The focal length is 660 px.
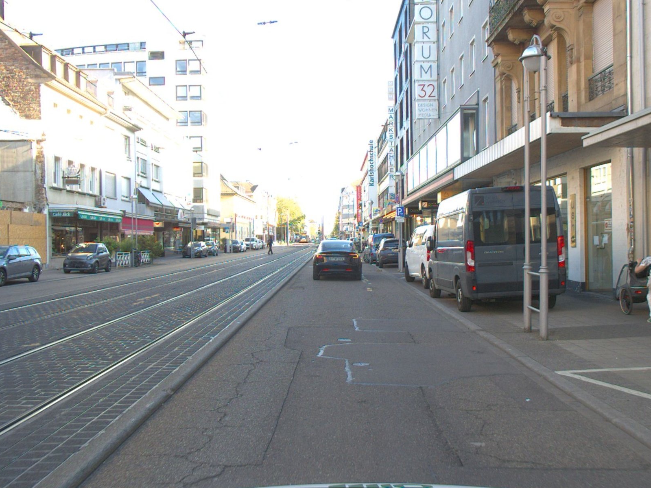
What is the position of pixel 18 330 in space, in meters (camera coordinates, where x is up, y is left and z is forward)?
(-1.37, 5.06, 11.01)

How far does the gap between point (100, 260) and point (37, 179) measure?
7.38 metres

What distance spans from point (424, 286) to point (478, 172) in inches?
216

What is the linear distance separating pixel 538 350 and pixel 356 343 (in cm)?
260

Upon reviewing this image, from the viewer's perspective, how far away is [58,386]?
260 inches

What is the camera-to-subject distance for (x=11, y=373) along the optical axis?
24.2 feet

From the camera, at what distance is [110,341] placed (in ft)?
31.2

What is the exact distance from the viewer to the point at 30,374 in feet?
23.7

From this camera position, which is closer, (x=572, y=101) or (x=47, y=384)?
(x=47, y=384)

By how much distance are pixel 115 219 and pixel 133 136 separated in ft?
40.2

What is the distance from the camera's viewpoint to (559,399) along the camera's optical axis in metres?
6.42

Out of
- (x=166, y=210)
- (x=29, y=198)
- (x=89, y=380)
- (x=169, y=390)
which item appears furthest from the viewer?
(x=166, y=210)

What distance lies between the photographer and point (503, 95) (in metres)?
25.0

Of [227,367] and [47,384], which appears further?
[227,367]

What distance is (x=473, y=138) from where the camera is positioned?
30486mm

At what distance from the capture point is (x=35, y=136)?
125 ft

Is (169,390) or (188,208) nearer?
(169,390)

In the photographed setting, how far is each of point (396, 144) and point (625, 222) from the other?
50.0 meters

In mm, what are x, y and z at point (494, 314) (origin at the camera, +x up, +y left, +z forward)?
(-1322, -3291, 12707)

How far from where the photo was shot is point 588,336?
9.79 meters

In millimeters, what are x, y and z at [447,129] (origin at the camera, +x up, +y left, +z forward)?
(5430, -6047, 32353)

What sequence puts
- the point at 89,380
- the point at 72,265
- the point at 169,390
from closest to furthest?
the point at 169,390
the point at 89,380
the point at 72,265

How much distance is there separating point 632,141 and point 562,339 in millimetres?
5084
